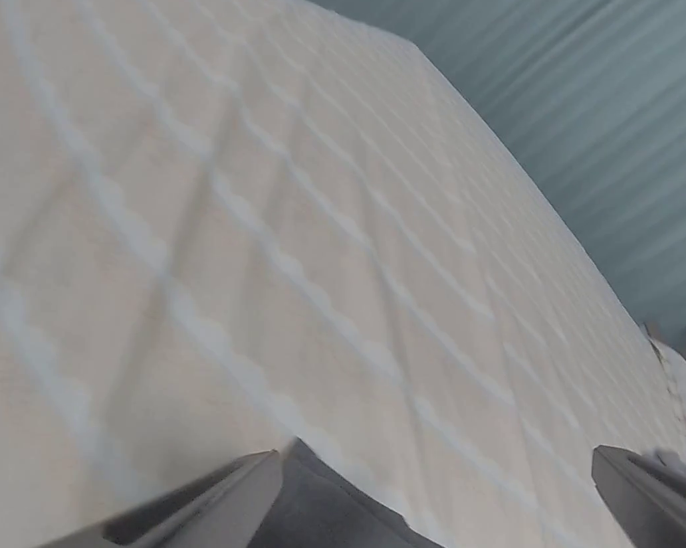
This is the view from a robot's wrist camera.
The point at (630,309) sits fifty inches from the camera.
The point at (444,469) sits nine inches from the camera.
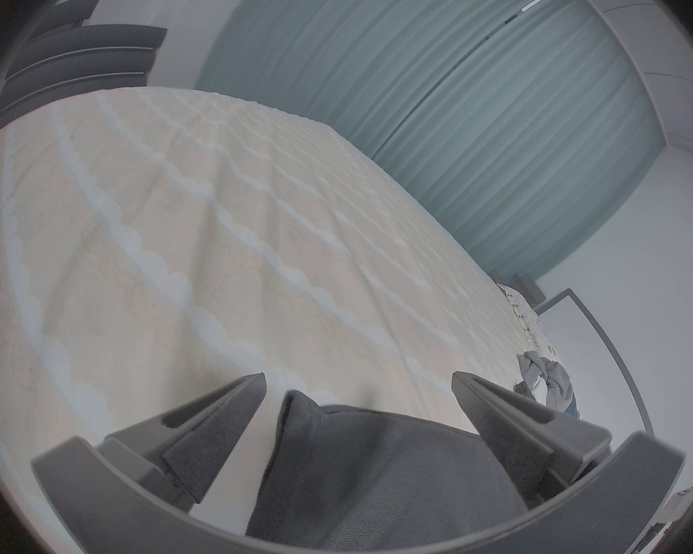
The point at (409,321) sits nine inches from the camera.
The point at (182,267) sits four inches from the camera.
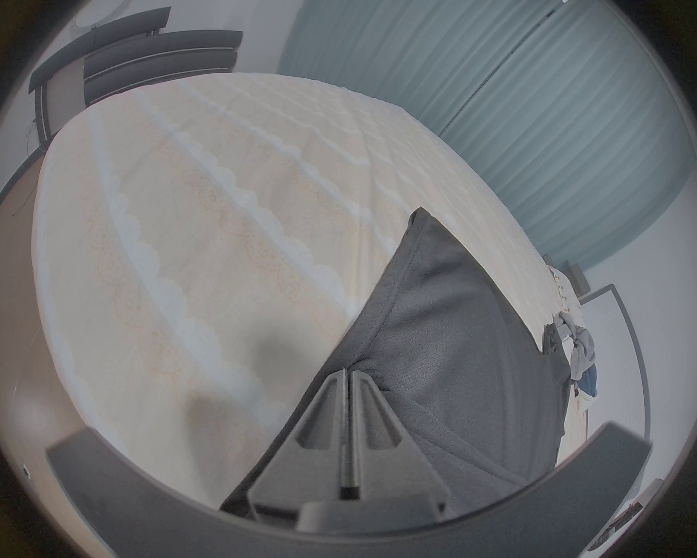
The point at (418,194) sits ten inches from the camera.
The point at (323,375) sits four inches from the camera.
